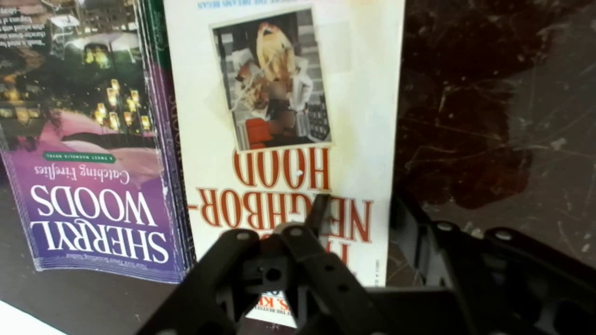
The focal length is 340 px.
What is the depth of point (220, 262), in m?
0.109
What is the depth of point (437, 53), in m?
0.145
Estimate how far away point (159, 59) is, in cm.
15.8
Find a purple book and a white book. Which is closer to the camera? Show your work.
Purple book: at (91, 169), depth ≈ 19.4 cm
White book: at (286, 64), depth ≈ 14.4 cm
Compare the depths: 14.4 < 19.4
Closer: white book
